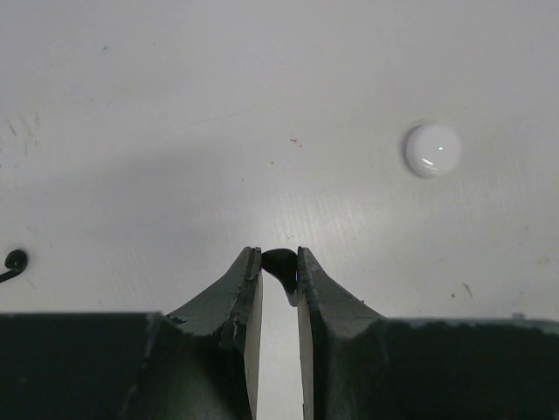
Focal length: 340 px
What's the distance to the round white case at <434, 149> from the camera position?
1: 0.870 m
2: 0.301 m
3: 0.512 m
4: 1.479 m
2

How far from the camera would you say the pale desk at <175, 131> is?
1: 0.290 m
2: 0.048 m
3: 0.088 m
4: 0.159 m
1

How far off is the black earbud at <279, 259> from whoever took this picture?
1: 0.143 m
2: 0.231 m
1

